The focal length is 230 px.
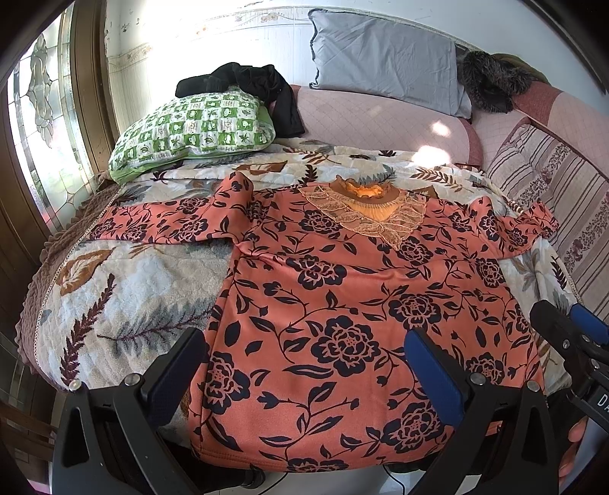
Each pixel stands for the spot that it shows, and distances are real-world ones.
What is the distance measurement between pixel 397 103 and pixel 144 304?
2.898 feet

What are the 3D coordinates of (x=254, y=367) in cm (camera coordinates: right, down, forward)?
(-5.1, 11.1, 22.3)

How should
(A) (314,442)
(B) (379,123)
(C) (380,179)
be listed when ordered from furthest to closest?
(B) (379,123)
(C) (380,179)
(A) (314,442)

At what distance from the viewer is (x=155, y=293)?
0.903 ft

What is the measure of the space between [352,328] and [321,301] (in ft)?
0.167

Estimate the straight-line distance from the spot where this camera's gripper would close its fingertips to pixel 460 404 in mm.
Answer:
94

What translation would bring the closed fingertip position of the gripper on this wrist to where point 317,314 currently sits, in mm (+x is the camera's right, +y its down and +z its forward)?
(17, 27, 137)

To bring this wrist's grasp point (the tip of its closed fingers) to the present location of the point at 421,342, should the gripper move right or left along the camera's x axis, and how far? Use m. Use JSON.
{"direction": "right", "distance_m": 0.053}

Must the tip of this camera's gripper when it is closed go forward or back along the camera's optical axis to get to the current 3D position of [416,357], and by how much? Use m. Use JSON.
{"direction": "back", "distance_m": 0.037}

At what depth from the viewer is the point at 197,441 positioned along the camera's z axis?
17.7 centimetres

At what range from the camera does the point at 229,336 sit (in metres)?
0.248

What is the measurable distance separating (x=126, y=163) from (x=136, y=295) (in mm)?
452

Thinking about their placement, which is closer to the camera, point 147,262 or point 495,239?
point 147,262

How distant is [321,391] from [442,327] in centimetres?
17.2

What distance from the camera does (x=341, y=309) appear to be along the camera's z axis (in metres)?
0.272

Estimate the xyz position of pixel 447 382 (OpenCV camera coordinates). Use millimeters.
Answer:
(53, 44, 65)

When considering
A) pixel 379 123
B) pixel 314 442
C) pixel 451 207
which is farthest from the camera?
pixel 379 123

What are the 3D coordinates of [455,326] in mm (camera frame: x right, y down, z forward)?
(203, 86, 255)

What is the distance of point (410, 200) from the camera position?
1.545ft

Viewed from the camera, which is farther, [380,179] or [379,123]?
[379,123]

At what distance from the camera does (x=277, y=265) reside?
0.321 meters

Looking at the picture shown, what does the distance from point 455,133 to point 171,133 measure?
905 mm

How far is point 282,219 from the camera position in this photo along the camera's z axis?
405mm

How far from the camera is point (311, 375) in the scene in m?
0.221

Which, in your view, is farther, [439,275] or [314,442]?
[439,275]

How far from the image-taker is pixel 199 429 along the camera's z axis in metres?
0.183

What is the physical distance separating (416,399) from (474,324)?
0.477 ft
